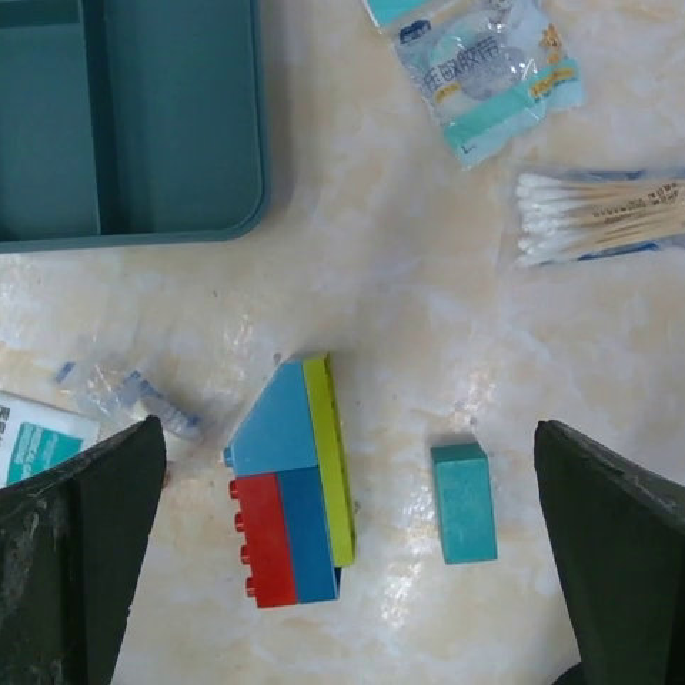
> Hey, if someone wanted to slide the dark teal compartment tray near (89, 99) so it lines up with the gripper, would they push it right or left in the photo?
right
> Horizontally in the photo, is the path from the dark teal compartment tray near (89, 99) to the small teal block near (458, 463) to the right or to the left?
right
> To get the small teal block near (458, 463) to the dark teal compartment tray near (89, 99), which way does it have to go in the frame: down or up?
up
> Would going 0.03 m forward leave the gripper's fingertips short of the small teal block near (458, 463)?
yes
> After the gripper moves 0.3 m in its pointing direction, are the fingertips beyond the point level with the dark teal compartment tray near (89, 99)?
yes
